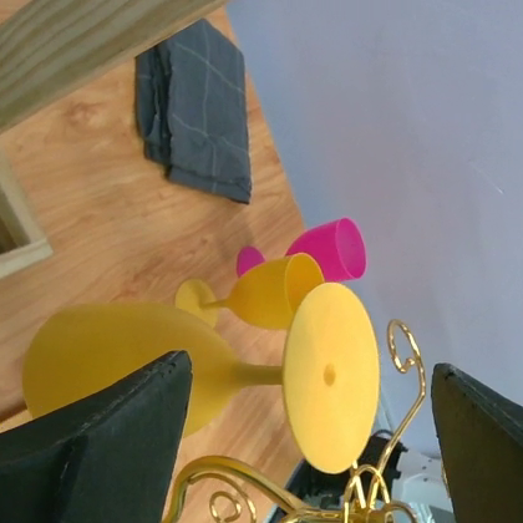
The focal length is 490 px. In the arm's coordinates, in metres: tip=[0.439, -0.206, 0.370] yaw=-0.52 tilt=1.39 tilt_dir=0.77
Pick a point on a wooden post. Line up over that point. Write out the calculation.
Wooden post: at (56, 44)
Where the gripper would land: left of the image
Error right in the image ≈ -0.034 m (measured parallel to the ground, though from here the point appears right of the landing spot)
Error up in the image ≈ 0.197 m
Image right, in the arm's axes = (cos(yaw), sin(yaw)) = (cos(-0.52), sin(-0.52)) = (0.868, -0.497)
Image up, in the arm's axes = (-sin(yaw), cos(yaw)) = (0.497, 0.868)
Move = error right * image right + error up * image up = -0.034 * (0.868, -0.497) + 0.197 * (0.497, 0.868) = (0.068, 0.188) m
Goal = tip + move = (0.439, -0.206) + (0.068, 0.188) = (0.507, -0.018) m
Length of the move = sqrt(0.068^2 + 0.188^2) = 0.200 m
Lined up already (within 0.02 m)? 0.200 >= 0.02, so no
